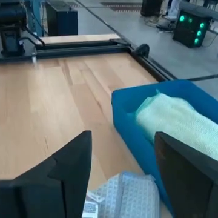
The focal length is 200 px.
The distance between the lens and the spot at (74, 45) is 65.4 cm.
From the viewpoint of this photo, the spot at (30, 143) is 33.9 cm away.
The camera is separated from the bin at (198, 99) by 39.6 cm.
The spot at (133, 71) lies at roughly 57.2 cm from the camera.
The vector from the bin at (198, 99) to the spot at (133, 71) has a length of 22.5 cm.
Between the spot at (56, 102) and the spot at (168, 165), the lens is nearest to the spot at (168, 165).
